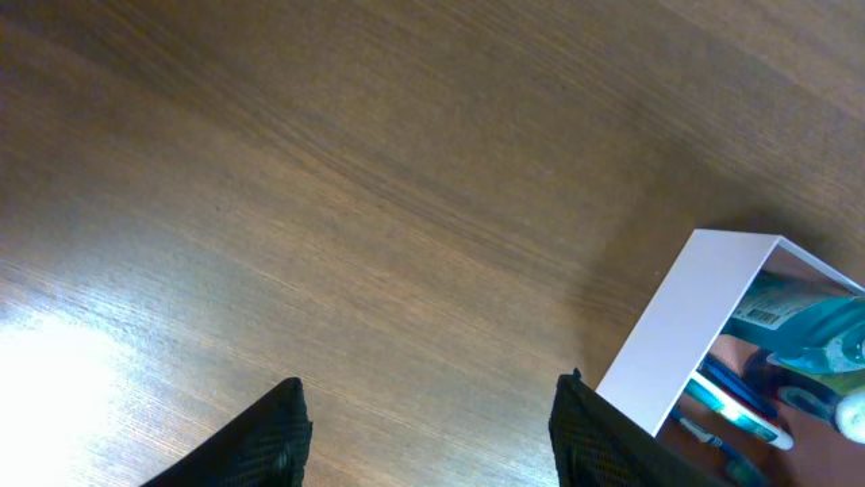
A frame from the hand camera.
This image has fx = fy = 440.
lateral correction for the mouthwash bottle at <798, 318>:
right
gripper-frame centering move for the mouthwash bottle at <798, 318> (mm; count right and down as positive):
[260, 111]
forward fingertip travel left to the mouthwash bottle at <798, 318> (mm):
185
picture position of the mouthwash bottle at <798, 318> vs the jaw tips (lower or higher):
higher
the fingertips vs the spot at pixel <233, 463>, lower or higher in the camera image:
higher
